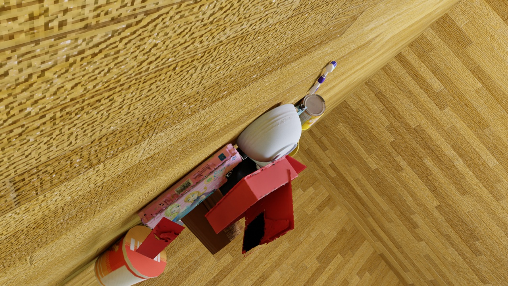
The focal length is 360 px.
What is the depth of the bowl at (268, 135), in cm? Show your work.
Edge pixels: (238, 147), (299, 116)
Real size across the line of sight ≈ 14.6 cm
Size in the image = sqrt((299 - 238)^2 + (147 - 116)^2) = 68 px
Depth = focal length * real size / size in the image = 360 * 14.6 / 68 = 77.3 cm
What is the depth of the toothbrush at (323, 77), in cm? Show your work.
Edge pixels: (335, 61), (308, 94)
Real size across the line of sight ≈ 9.7 cm
Size in the image = sqrt((335 - 308)^2 + (94 - 61)^2) = 43 px
Depth = focal length * real size / size in the image = 360 * 9.7 / 43 = 81.2 cm
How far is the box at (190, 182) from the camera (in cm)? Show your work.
Edge pixels: (147, 225), (238, 154)
Real size across the line of sight ≈ 23.4 cm
Size in the image = sqrt((238 - 147)^2 + (225 - 154)^2) = 115 px
Depth = focal length * real size / size in the image = 360 * 23.4 / 115 = 73.3 cm
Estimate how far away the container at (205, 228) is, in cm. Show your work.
Edge pixels: (199, 204), (230, 242)
Real size across the line of sight ≈ 12.3 cm
Size in the image = sqrt((230 - 199)^2 + (242 - 204)^2) = 49 px
Depth = focal length * real size / size in the image = 360 * 12.3 / 49 = 90.4 cm
